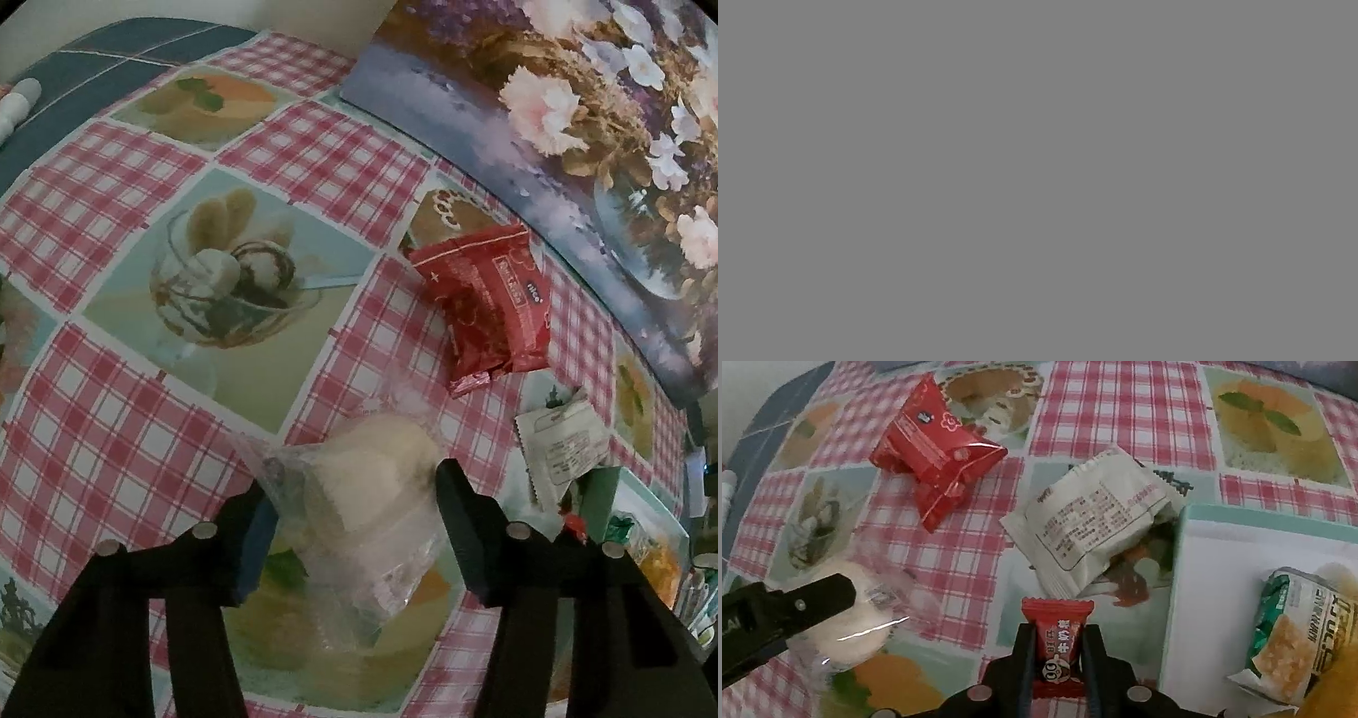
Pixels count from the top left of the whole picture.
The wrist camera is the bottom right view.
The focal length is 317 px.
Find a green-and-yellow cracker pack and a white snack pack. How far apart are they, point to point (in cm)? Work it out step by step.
Green-and-yellow cracker pack: at (1292, 640), depth ≈ 10.5 cm
White snack pack: at (1091, 522), depth ≈ 15.7 cm
Gap in the image plane ≈ 10.0 cm
Depth gap = 15.7 - 10.5 = 5.2 cm
Distance = √(gap in the image plane² + depth gap²) = √(10.0² + 5.2²) = 11.3 cm
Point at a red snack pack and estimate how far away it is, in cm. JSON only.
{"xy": [934, 450], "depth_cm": 16.2}
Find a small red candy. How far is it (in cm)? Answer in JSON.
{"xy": [1057, 651], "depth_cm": 11.0}
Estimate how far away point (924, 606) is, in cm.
17.2
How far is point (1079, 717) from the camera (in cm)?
13.7
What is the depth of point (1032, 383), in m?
0.233
